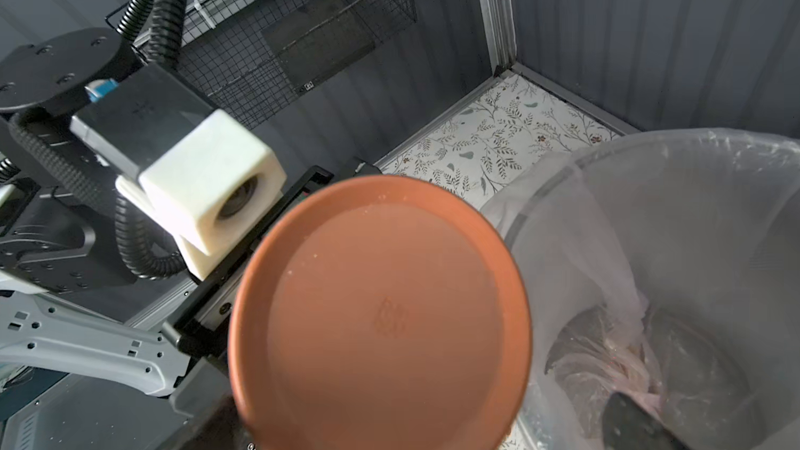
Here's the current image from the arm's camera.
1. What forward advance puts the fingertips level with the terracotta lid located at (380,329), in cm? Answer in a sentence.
The terracotta lid located at (380,329) lies ahead of the gripper tips, along the gripper axis, by 0.8 cm.
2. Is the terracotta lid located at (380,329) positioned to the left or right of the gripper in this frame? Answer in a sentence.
To bring the tool in line with the terracotta lid located at (380,329), nudge it left.
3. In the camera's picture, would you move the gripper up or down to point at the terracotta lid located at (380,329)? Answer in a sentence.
Pointing the TCP at the terracotta lid located at (380,329) means moving it in the image up.
